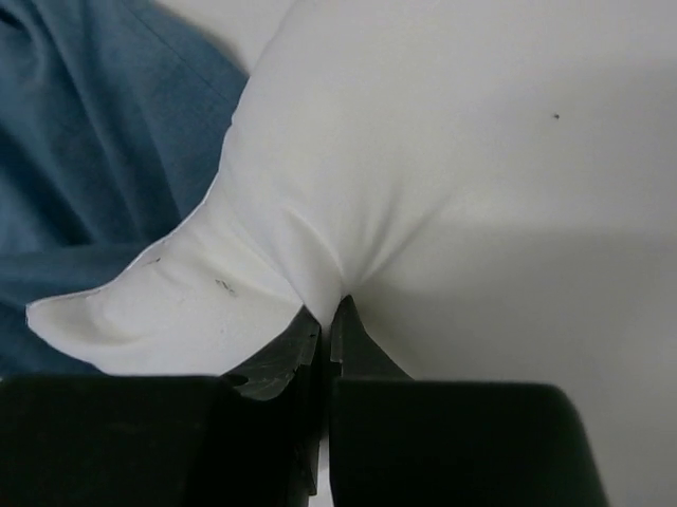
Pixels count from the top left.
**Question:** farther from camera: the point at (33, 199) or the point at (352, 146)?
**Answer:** point at (33, 199)

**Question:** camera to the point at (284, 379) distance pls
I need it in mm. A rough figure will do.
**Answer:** 74

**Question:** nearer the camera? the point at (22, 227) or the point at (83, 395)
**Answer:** point at (83, 395)

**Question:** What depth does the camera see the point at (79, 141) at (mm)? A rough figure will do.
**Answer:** 335

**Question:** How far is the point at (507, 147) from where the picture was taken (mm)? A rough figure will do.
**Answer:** 171

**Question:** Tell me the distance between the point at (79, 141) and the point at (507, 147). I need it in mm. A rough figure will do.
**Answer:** 332

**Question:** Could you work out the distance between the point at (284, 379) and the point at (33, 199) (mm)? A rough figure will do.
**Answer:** 395

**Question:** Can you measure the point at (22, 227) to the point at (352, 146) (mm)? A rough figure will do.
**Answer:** 349

